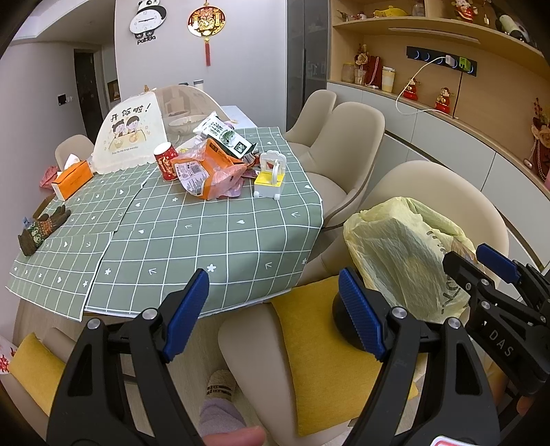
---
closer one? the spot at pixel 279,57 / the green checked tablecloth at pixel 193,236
the green checked tablecloth at pixel 193,236

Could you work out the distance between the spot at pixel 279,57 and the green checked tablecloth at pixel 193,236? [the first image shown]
2239 millimetres

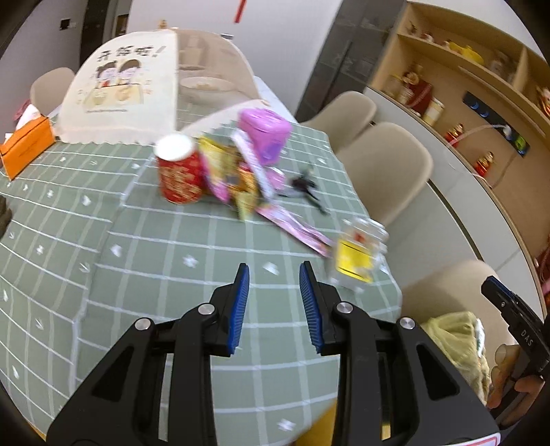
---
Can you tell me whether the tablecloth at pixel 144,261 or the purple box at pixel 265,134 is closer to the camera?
the tablecloth

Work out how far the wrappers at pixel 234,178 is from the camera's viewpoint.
304 millimetres

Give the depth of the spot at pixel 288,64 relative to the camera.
1597 millimetres

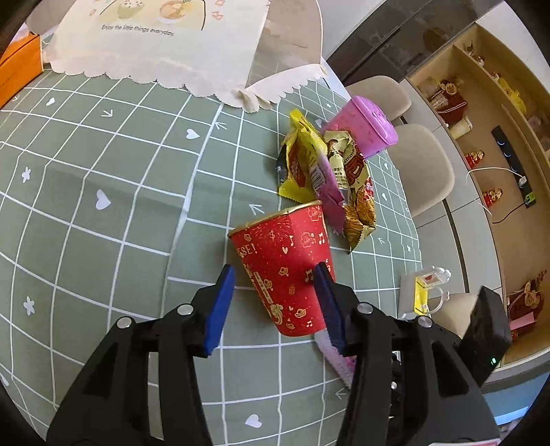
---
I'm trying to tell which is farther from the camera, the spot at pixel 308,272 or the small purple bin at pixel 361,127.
the small purple bin at pixel 361,127

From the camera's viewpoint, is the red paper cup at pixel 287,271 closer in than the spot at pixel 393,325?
no

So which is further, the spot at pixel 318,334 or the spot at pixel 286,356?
the spot at pixel 318,334

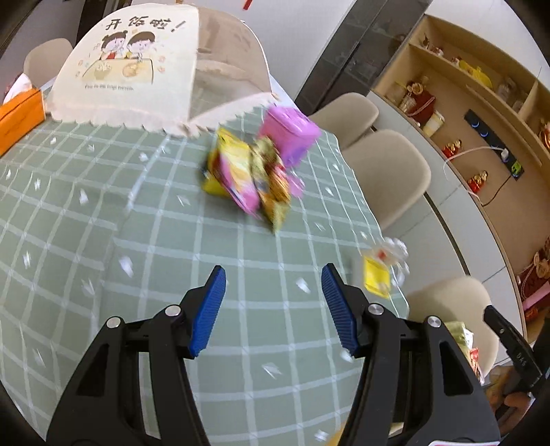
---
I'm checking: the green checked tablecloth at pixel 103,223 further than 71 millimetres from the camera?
yes

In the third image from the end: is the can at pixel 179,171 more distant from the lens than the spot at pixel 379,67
no

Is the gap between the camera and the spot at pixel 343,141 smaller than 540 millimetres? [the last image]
no

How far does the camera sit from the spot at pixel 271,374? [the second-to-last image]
139 millimetres

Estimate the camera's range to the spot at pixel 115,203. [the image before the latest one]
128 millimetres

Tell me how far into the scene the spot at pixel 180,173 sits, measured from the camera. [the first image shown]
424 millimetres

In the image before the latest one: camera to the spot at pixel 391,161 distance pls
444 millimetres

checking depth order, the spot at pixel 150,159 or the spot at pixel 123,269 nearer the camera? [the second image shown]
the spot at pixel 123,269

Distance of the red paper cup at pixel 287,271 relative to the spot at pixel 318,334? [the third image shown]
96 millimetres

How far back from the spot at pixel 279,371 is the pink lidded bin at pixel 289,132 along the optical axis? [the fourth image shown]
120 millimetres

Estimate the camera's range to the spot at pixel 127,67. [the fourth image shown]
233 millimetres

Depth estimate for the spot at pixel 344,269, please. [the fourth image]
287 millimetres

